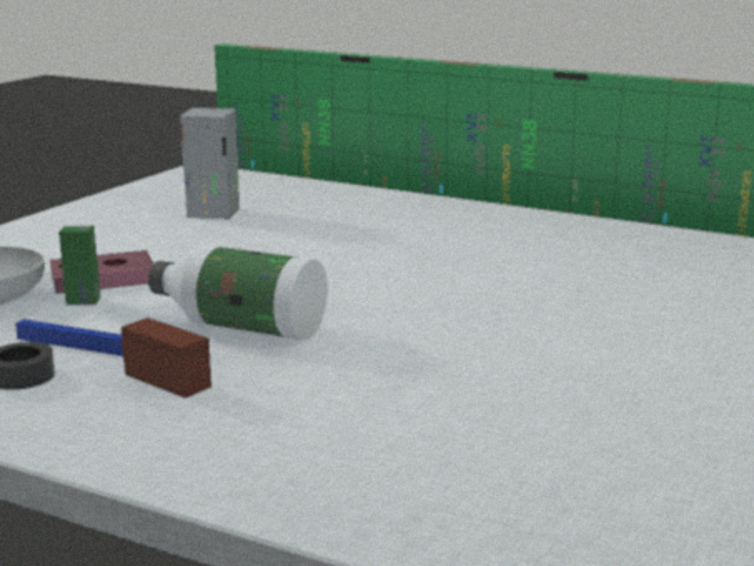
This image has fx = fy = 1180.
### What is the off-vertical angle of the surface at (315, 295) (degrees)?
about 0 degrees

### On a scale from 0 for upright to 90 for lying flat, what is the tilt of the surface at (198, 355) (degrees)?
about 0 degrees

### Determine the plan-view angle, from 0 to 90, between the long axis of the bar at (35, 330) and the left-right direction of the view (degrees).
about 22 degrees

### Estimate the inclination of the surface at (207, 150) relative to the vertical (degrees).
about 0 degrees

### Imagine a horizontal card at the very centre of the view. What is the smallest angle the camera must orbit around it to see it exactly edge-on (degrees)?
about 19 degrees

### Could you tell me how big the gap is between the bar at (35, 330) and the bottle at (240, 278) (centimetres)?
about 5 cm

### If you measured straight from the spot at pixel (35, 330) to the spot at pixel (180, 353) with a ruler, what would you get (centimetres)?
about 18 cm

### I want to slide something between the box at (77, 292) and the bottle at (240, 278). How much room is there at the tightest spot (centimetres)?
about 6 cm

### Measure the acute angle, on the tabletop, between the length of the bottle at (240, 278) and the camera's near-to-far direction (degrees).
about 66 degrees

